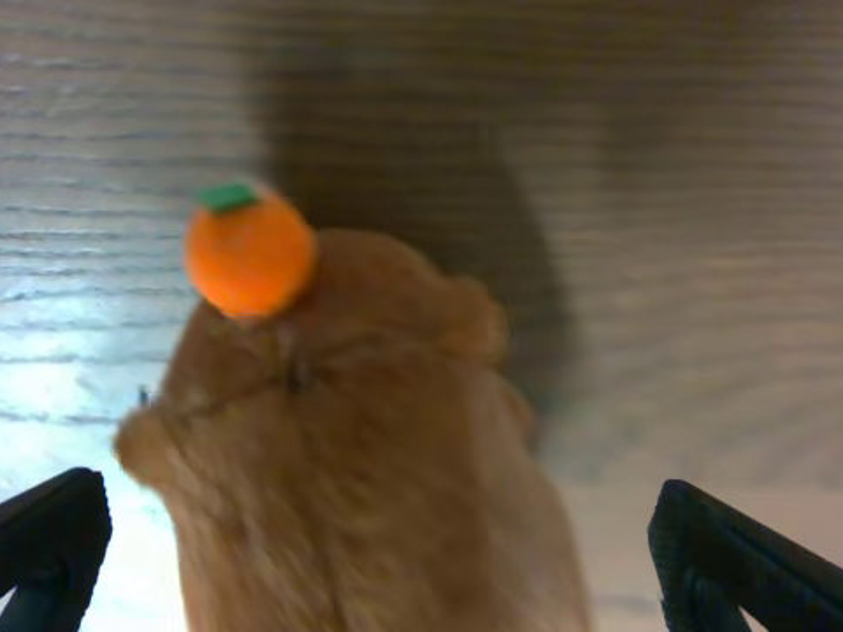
in the cam frame, jaws up or down toward the brown plush toy @ 324,445 up
